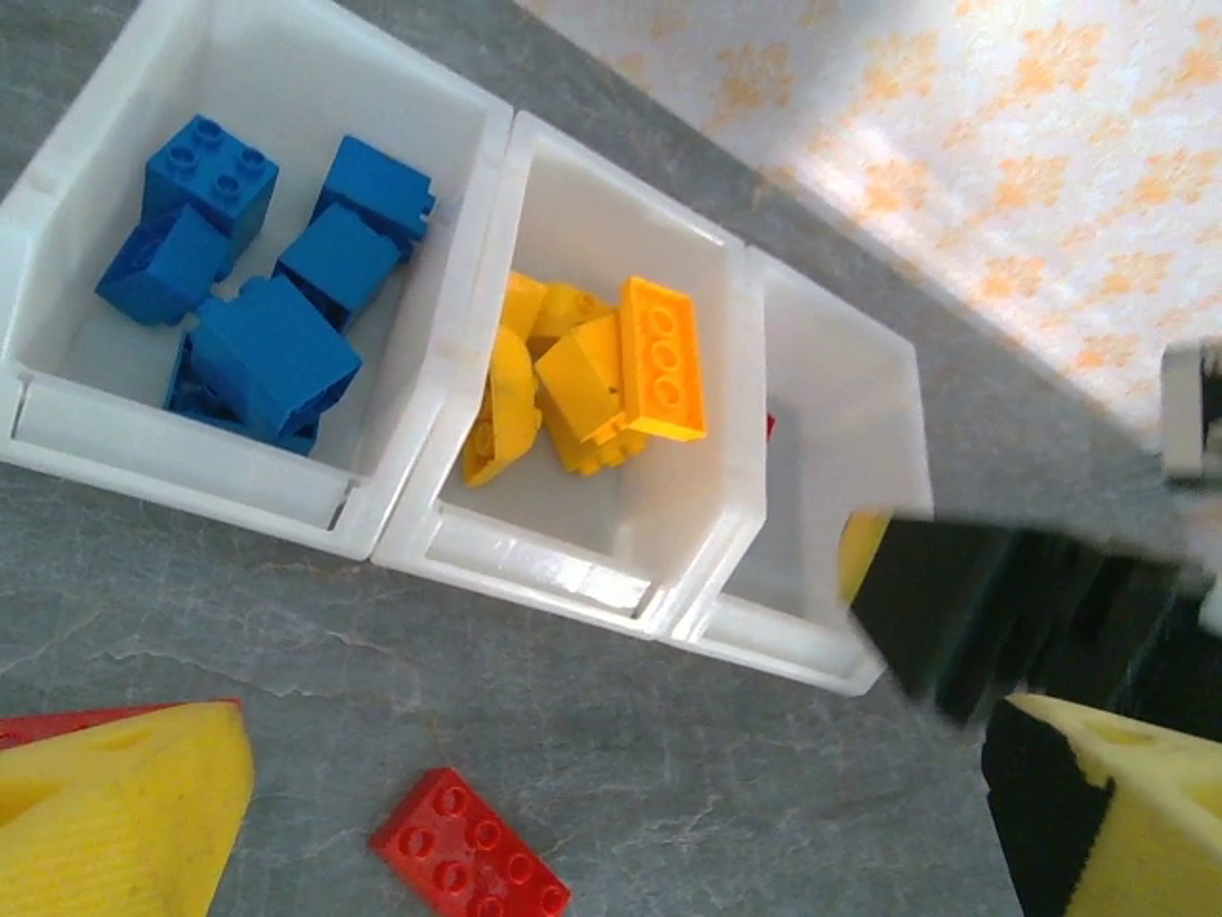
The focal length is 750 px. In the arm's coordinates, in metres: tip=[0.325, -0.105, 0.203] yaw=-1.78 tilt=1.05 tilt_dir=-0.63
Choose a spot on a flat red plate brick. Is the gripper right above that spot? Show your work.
Flat red plate brick: pixel (468, 851)
Spot straight below the gripper: (270, 793)
Error right in the picture ≈ 0.060 m
Error up in the picture ≈ -0.016 m
Picture right, in the arm's axes = (cos(yaw), sin(yaw)) = (cos(-1.78), sin(-1.78)) = (-0.208, -0.978)
Picture up, in the arm's axes = (-sin(yaw), cos(yaw)) = (0.978, -0.208)
Move = error right * picture right + error up * picture up = 0.060 * (-0.208, -0.978) + (-0.016) * (0.978, -0.208) = (-0.028, -0.055) m
New position = tip + move = (0.325, -0.105) + (-0.028, -0.055) = (0.297, -0.160) m
Length of the move = sqrt((-0.028)^2 + (-0.055)^2) = 0.062 m
Lined up (within 0.02 m)? 0.062 >= 0.02, so no
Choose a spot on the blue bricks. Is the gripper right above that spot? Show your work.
Blue bricks: pixel (268, 356)
Spot straight below the gripper: (270, 793)
Error right in the picture ≈ -0.036 m
Error up in the picture ≈ 0.120 m
Picture right, in the arm's axes = (cos(yaw), sin(yaw)) = (cos(-1.78), sin(-1.78)) = (-0.208, -0.978)
Picture up, in the arm's axes = (-sin(yaw), cos(yaw)) = (0.978, -0.208)
Move = error right * picture right + error up * picture up = -0.036 * (-0.208, -0.978) + 0.120 * (0.978, -0.208) = (0.125, 0.010) m
New position = tip + move = (0.325, -0.105) + (0.125, 0.010) = (0.450, -0.095) m
Length of the move = sqrt(0.125^2 + 0.010^2) = 0.125 m
Lined up (within 0.02 m)? 0.125 >= 0.02, so no
